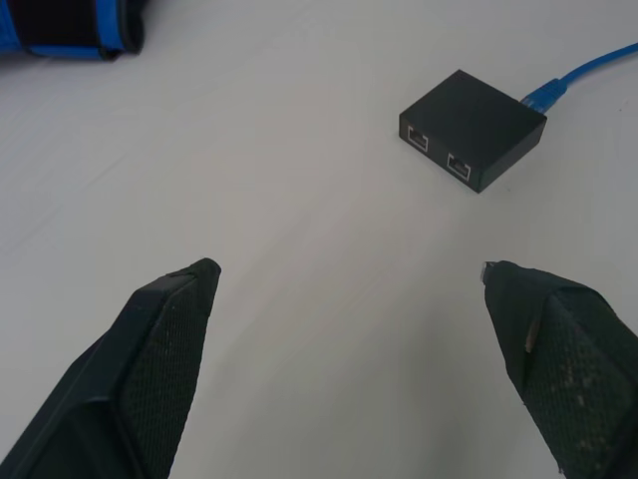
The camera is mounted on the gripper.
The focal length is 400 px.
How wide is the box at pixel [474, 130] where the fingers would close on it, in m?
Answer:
Roughly 0.059m.
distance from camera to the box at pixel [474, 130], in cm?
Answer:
Approximately 19.4cm.
